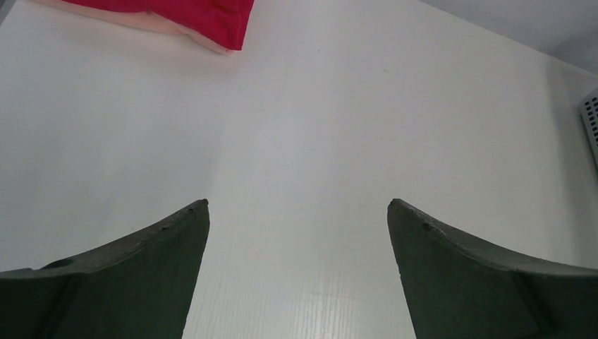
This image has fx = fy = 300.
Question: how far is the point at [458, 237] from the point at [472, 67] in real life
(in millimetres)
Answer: 542 millimetres

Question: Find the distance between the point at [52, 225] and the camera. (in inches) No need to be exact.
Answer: 11 inches.

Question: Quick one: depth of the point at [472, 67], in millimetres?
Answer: About 531 millimetres from the camera.

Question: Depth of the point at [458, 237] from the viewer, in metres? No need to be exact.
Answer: Looks like 0.10 metres.

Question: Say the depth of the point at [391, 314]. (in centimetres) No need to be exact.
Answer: Depth: 34 centimetres.

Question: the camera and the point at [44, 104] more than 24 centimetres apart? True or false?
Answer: true

